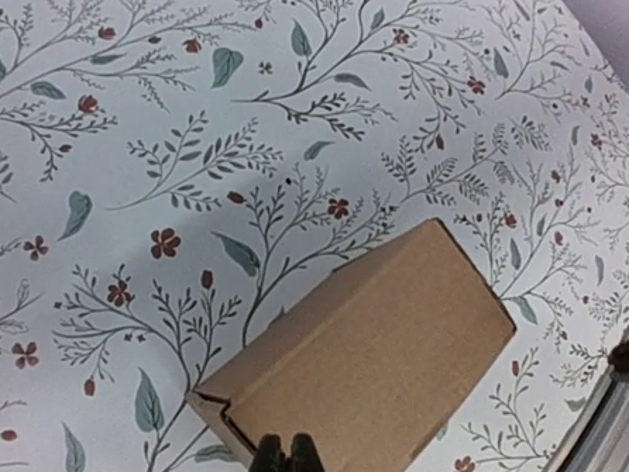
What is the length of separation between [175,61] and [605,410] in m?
0.42

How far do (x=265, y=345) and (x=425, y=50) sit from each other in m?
0.28

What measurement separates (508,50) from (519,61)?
0.050 ft

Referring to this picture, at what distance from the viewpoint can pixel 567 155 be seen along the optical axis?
395 mm

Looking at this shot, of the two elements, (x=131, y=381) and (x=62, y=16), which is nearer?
(x=131, y=381)

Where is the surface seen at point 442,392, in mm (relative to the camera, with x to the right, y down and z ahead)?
(47, 57, 165)

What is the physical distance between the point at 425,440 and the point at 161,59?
25.1 centimetres

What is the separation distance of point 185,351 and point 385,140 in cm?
18.7

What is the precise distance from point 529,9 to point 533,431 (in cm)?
41.9

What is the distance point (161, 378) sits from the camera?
22.5 centimetres

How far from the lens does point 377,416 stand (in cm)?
15.4

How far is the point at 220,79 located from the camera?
0.927 feet

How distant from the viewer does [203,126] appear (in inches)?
10.63

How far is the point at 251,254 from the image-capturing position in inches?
10.25

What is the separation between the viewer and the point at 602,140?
429mm

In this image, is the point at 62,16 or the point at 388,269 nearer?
the point at 388,269

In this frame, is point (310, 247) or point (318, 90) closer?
point (310, 247)

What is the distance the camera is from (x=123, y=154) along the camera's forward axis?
24.7 centimetres

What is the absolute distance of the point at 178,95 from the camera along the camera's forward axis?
0.27 meters

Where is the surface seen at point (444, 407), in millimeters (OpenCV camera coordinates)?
(48, 63, 164)

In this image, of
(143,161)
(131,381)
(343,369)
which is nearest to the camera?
(343,369)

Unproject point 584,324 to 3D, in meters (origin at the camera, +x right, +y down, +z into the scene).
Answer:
(0.220, 0.074, 0.347)

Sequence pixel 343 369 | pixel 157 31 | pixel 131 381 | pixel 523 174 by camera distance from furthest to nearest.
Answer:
pixel 523 174 → pixel 157 31 → pixel 131 381 → pixel 343 369
